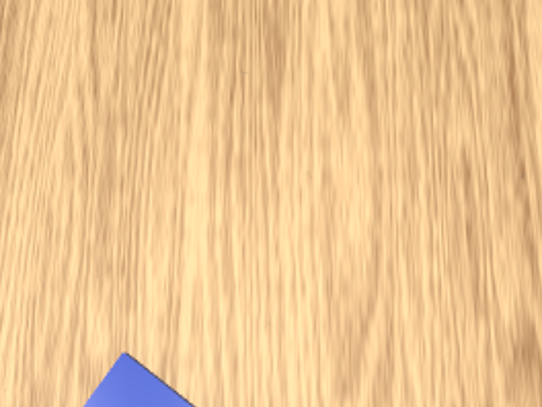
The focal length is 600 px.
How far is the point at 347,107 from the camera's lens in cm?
19.6

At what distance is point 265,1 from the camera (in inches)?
8.28

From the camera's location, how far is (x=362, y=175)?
189 mm

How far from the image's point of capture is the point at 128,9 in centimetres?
21.4

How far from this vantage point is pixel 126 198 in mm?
192

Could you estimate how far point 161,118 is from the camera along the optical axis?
0.200 meters

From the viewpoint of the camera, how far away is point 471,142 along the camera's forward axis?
190 millimetres

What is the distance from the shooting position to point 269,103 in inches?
7.81

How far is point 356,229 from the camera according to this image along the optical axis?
184mm
